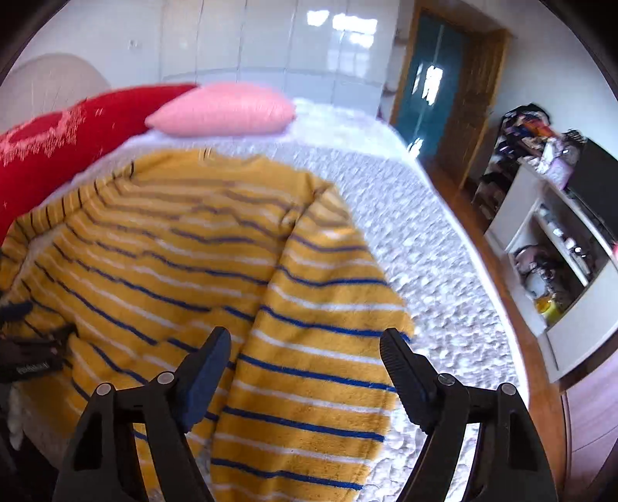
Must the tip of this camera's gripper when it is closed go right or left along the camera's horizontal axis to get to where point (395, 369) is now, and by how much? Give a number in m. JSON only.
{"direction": "right", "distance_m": 0.035}

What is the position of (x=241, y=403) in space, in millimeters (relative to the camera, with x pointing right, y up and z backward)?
(-45, -95, -142)

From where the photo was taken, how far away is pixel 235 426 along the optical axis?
0.423 feet

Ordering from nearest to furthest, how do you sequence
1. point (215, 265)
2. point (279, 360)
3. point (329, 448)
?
1. point (329, 448)
2. point (279, 360)
3. point (215, 265)

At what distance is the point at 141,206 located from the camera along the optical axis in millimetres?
292

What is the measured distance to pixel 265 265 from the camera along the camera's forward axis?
0.748 ft

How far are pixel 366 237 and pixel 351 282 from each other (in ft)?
0.410

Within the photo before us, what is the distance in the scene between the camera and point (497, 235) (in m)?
1.231

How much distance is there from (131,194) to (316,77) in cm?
193.8

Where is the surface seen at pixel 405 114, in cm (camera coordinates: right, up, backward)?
(122.9, 187.6, -232.1)

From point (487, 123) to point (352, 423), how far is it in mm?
2534

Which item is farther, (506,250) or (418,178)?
(506,250)

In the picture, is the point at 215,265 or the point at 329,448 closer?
the point at 329,448

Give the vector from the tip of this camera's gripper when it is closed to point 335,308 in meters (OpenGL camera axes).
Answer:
(0.023, 0.001, -0.070)

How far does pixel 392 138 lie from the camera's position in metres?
0.789

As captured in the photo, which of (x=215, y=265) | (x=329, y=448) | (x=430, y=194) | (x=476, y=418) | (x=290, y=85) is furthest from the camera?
(x=290, y=85)

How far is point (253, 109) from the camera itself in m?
0.489

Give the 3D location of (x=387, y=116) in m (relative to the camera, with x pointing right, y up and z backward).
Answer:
(0.927, 1.703, -2.213)

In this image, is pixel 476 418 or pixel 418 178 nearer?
pixel 476 418

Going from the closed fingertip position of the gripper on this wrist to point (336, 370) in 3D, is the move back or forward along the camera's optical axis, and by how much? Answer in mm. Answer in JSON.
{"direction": "forward", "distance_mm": 41}

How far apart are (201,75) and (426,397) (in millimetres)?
2414

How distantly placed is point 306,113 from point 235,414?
107.5 centimetres

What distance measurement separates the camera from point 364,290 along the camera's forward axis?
193 millimetres

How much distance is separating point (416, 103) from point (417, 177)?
269.0 cm

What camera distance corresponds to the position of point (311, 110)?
0.951 metres

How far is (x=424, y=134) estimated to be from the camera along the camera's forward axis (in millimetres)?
2481

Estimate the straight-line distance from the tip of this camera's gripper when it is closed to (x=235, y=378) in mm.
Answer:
72
